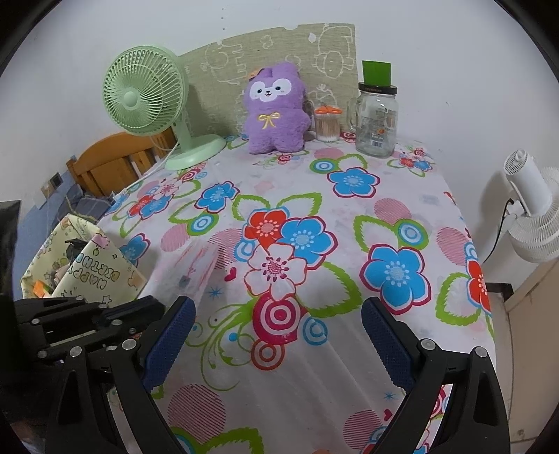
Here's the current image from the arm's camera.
Question: Find the distance between the spot at pixel (268, 319) and the camera. Use m.
Answer: Around 0.189 m

Question: what depth is the spot at pixel (358, 288) at
Use m.
Answer: Around 0.195 m

Question: I'm checking: the spot at pixel (252, 346) further than 0.074 m from the camera? Write 1 for yes and 0 for no.
Answer: 1

